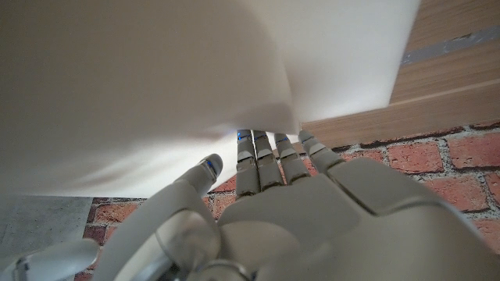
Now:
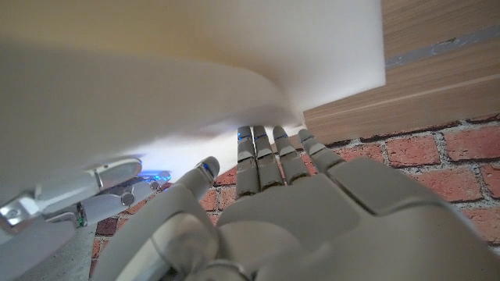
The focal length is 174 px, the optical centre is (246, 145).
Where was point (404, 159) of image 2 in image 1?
[406, 166]
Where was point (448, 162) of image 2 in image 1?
[452, 170]
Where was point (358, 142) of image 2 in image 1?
[359, 148]
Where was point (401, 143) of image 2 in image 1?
[402, 149]
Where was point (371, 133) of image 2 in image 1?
[372, 139]
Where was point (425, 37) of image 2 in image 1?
[438, 32]
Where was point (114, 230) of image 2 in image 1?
[101, 239]
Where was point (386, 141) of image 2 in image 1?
[387, 147]
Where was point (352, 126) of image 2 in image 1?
[353, 130]
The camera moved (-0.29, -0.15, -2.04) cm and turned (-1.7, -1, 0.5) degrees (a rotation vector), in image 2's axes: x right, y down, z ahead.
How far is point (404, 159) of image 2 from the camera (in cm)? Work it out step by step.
Match in image 1: (406, 166)
Lens distortion: small
Without the rotation = (406, 166) rotated by (1.7, 1, -0.5) degrees = (411, 160)
Shift in x = 411 - 404 = 7 px, too small to triangulate
Estimated depth: about 38.1 cm
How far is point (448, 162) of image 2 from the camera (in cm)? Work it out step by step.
Match in image 1: (452, 170)
Lens distortion: small
Without the rotation = (452, 170) rotated by (1.7, 1, -0.5) degrees = (459, 163)
Shift in x = 459 - 448 = 11 px
Pixels from centre = 459 - 246 = 213 px
Depth = (focal length * move right - pixels from centre * move ahead) / shift = (174 * (-0.29) - 213 * (-2.04)) / 11 = (-50.46 - (-434.52)) / 11 = 384.06 / 11 = 34.9 cm
